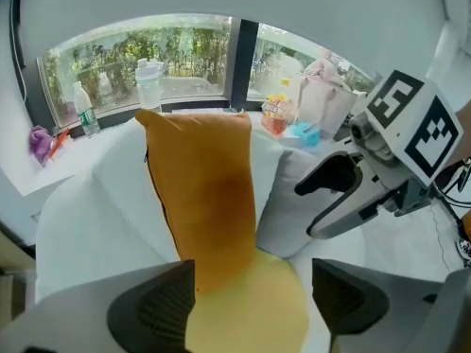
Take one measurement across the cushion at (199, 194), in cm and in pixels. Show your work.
Actual span ≈ 15.9 cm
Opposite edges: (163, 204), (252, 181)
Apparent span = sqrt((252 - 163)^2 + (204 - 181)^2) = 92 px
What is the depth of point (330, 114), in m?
0.56
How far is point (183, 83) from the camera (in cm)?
58.1
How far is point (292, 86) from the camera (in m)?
0.64
